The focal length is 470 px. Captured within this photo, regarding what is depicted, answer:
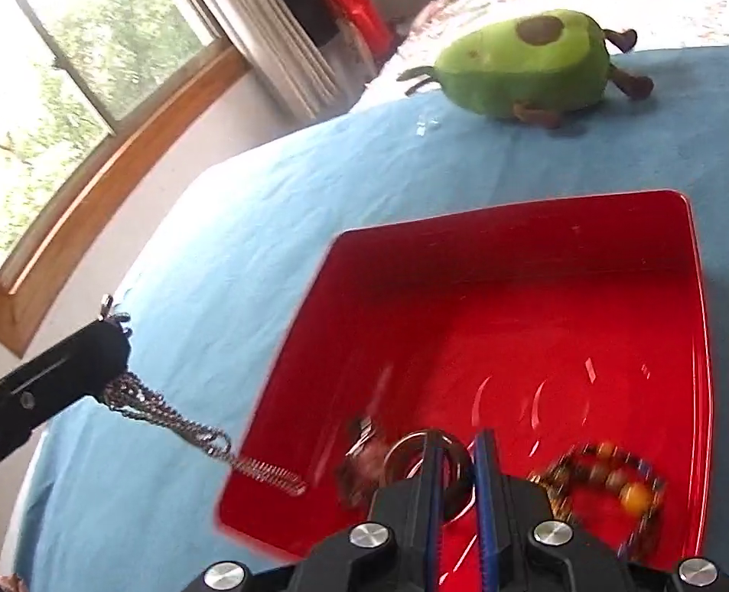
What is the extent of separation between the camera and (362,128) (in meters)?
0.641

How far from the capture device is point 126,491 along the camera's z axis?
0.420m

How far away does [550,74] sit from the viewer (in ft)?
1.232

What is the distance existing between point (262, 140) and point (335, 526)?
187.5 cm

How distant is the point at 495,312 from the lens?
1.030 ft

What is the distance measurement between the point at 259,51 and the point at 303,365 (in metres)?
1.841

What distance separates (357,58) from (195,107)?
90.9 centimetres

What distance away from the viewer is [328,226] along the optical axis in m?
0.506

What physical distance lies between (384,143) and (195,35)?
169.8 cm

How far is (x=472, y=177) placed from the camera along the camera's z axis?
42.3cm

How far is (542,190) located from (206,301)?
40.2 cm

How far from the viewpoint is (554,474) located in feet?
0.698

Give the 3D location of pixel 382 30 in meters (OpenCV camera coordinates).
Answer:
(0.035, -1.302, 2.060)

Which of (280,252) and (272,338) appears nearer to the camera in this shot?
(272,338)

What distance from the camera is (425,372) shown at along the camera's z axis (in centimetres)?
31.4

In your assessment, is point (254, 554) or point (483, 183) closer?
point (254, 554)

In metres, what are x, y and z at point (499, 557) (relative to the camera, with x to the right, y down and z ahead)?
(0.022, 0.045, 0.069)

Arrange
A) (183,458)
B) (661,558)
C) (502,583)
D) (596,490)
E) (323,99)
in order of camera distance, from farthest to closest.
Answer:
(323,99) → (183,458) → (596,490) → (661,558) → (502,583)

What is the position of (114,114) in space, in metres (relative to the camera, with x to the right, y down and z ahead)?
(-0.954, -0.666, 1.478)

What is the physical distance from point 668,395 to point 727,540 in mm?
88

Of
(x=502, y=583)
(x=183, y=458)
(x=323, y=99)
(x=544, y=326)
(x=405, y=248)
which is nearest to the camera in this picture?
(x=502, y=583)

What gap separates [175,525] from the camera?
35.3 cm

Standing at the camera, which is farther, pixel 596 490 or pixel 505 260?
pixel 505 260
